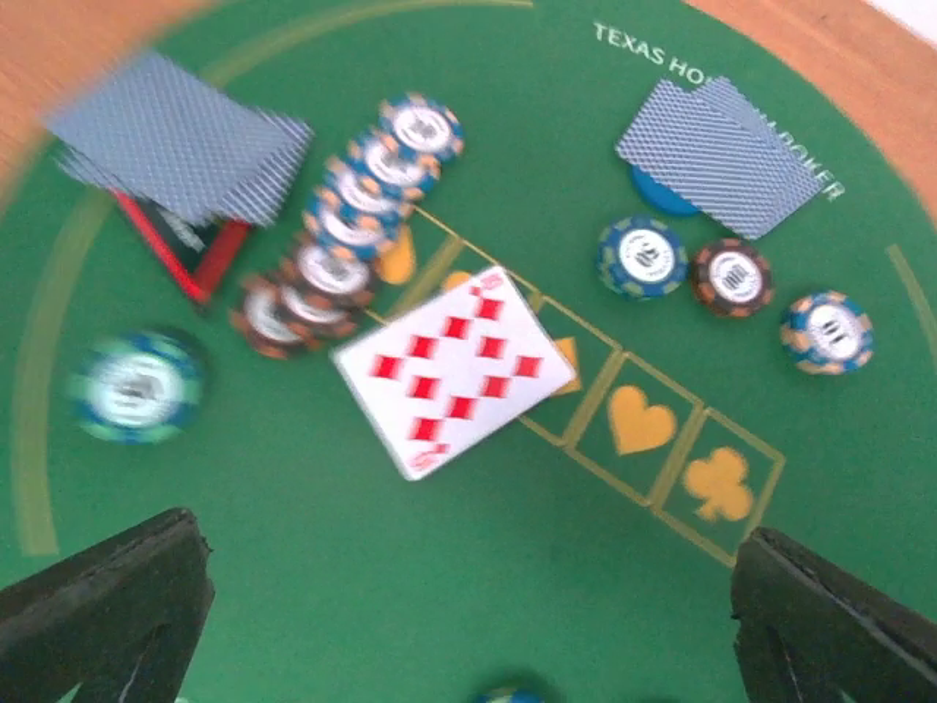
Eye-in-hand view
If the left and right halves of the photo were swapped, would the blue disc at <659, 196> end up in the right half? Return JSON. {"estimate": "no"}
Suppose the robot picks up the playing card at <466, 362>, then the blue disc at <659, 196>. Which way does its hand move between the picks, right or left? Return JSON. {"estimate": "right"}
